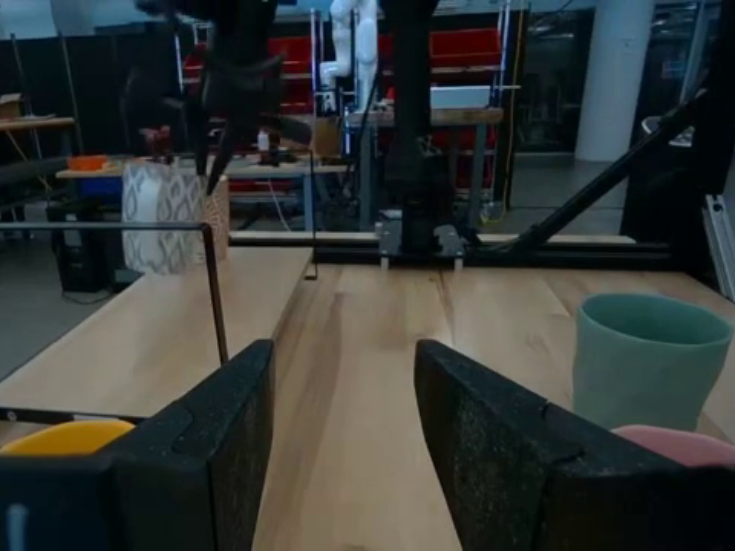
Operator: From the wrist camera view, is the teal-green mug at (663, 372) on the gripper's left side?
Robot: no
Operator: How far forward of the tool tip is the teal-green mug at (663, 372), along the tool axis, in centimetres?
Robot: 17.3 cm
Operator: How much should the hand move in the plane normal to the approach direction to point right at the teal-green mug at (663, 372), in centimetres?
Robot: 21.1 cm right / 10.3 cm down
